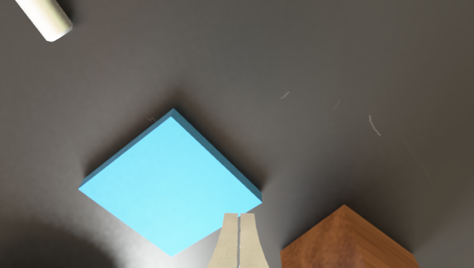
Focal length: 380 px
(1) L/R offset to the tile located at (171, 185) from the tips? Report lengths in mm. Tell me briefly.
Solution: Best guess: 36 mm left.
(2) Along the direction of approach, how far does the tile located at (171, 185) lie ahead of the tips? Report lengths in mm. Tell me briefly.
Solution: About 41 mm along the axis.
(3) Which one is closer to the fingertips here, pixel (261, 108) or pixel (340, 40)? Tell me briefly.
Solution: Pixel (261, 108) — that one's closer.
